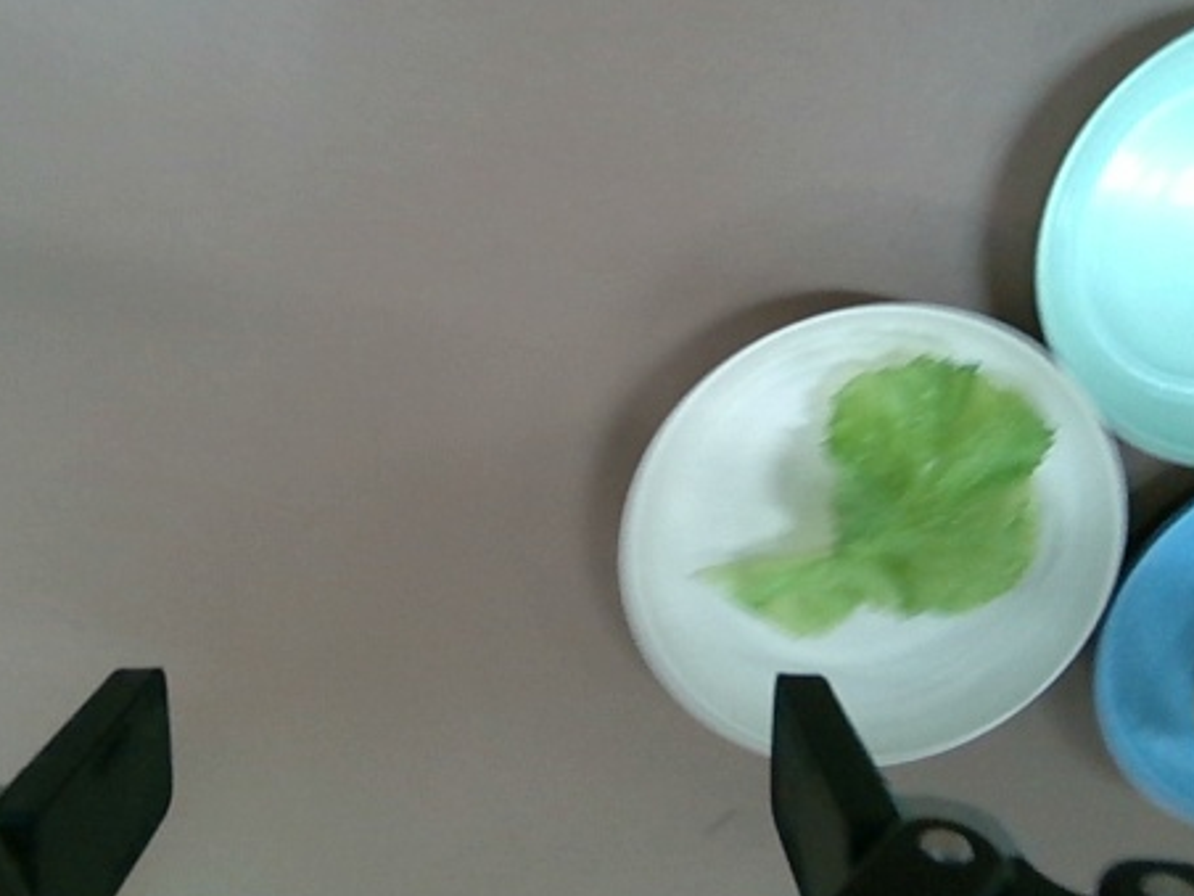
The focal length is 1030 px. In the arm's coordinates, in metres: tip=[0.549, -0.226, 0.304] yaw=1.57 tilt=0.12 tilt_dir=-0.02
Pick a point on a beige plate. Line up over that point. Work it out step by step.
Beige plate: pixel (709, 545)
Spot straight below the gripper: (512, 341)
Gap right in the image: about 0.090 m
Gap up in the image: about -0.099 m
Image right, in the arm's axes = (cos(yaw), sin(yaw)) = (cos(1.57), sin(1.57)) = (0.001, 1.000)
Image up, in the arm's axes = (-sin(yaw), cos(yaw)) = (-1.000, 0.001)
Move = gap right * image right + gap up * image up = 0.090 * (0.001, 1.000) + (-0.099) * (-1.000, 0.001) = (0.099, 0.090) m
Target = tip + move = (0.549, -0.226) + (0.099, 0.090) = (0.648, -0.136) m
Length of the move = sqrt(0.099^2 + 0.090^2) = 0.134 m
Lined up before moving (within 0.02 m)? 0.134 >= 0.02, so no
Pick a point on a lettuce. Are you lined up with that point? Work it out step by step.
Lettuce: pixel (910, 492)
Spot straight below the gripper: (512, 341)
Gap right in the image: about 0.180 m
Gap up in the image: about -0.072 m
Image right, in the arm's axes = (cos(yaw), sin(yaw)) = (cos(1.57), sin(1.57)) = (0.001, 1.000)
Image up, in the arm's axes = (-sin(yaw), cos(yaw)) = (-1.000, 0.001)
Move = gap right * image right + gap up * image up = 0.180 * (0.001, 1.000) + (-0.072) * (-1.000, 0.001) = (0.072, 0.180) m
Target = tip + move = (0.549, -0.226) + (0.072, 0.180) = (0.621, -0.046) m
Length of the move = sqrt(0.072^2 + 0.180^2) = 0.194 m
Lined up (within 0.02 m)? 0.194 >= 0.02, so no
